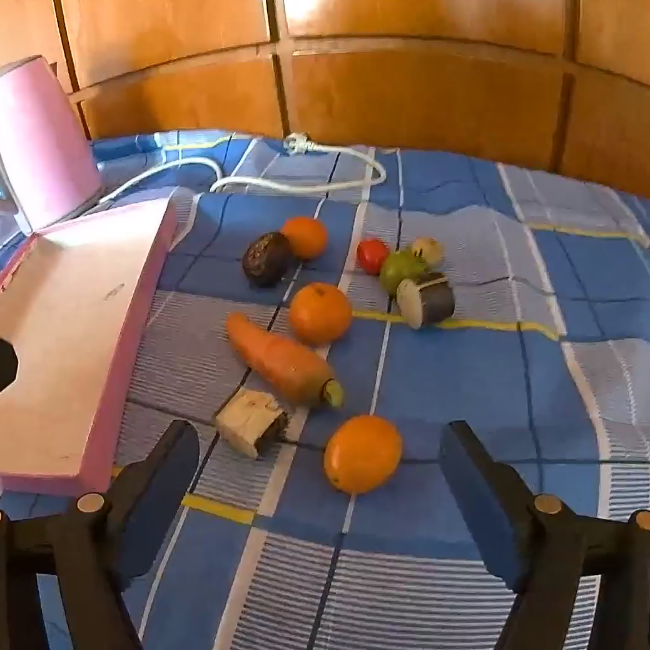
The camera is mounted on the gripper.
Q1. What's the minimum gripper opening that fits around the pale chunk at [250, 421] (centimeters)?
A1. 3.4 centimeters

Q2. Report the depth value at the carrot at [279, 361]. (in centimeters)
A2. 20.8 centimeters

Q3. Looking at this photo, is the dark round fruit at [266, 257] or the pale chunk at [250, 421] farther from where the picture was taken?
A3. the dark round fruit

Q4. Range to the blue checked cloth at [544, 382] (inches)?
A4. 8.1 inches

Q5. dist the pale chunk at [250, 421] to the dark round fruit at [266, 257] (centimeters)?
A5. 14.0 centimeters

